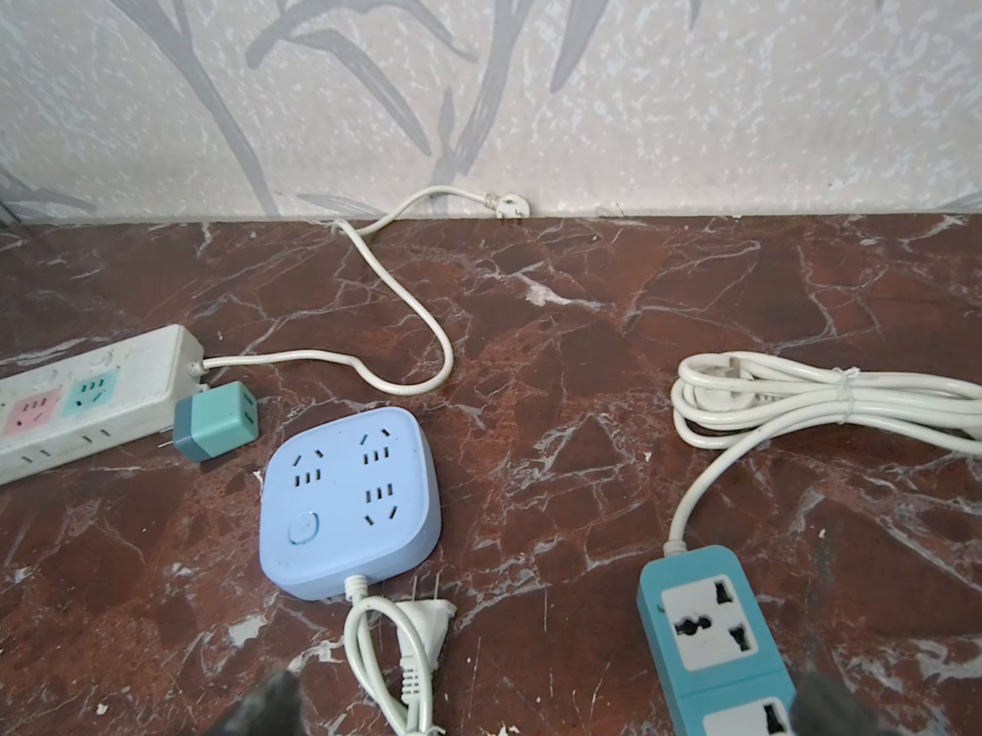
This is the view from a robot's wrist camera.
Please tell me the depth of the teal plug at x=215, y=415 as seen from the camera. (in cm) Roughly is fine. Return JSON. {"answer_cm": 34}
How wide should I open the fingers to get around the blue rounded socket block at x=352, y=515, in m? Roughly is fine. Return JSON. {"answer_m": 0.10}
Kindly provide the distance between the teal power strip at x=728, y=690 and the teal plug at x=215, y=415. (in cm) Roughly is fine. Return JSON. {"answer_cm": 35}
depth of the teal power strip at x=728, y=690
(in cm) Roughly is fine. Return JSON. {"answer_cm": 21}
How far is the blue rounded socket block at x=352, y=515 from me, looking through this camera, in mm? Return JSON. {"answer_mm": 280}
